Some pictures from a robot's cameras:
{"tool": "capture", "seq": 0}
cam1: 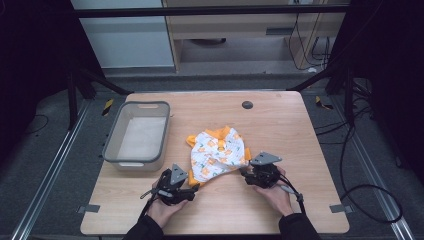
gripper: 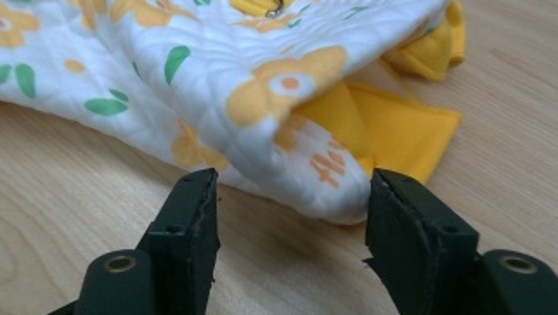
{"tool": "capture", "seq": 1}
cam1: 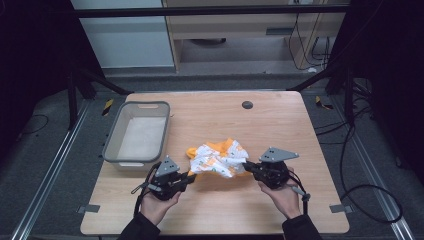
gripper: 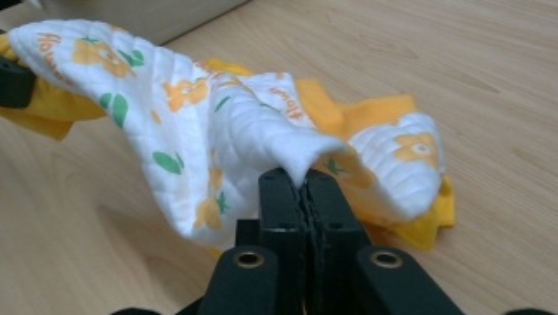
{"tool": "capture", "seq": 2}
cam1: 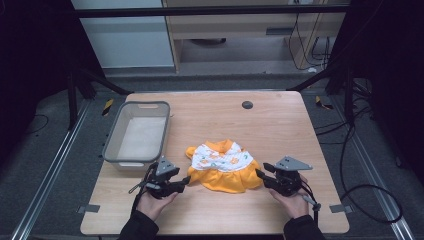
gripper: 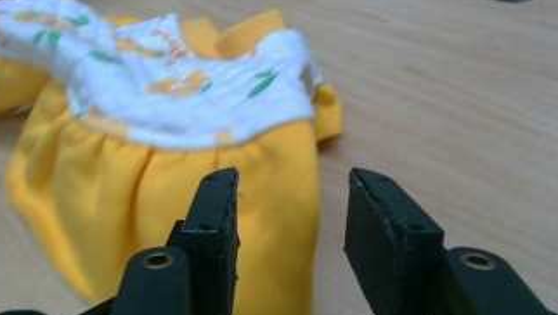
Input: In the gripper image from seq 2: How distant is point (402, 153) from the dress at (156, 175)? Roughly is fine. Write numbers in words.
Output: one hundred forty-two millimetres
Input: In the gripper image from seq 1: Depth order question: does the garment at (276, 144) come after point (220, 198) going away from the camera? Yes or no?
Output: no
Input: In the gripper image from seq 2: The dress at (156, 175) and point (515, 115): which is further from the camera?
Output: point (515, 115)
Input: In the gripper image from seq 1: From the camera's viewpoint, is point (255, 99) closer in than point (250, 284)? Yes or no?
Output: no
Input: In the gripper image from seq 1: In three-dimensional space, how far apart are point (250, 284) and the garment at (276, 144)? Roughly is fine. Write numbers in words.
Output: sixty-one millimetres
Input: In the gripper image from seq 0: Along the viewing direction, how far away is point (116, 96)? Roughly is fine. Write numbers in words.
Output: one hundred twenty millimetres
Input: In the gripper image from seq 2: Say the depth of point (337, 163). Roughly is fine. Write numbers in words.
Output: two hundred twelve millimetres
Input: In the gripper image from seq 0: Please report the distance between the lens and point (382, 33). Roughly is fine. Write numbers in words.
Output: one hundred eight millimetres
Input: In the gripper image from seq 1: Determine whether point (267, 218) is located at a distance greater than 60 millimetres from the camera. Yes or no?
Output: yes
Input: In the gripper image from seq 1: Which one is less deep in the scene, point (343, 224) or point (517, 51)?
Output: point (343, 224)
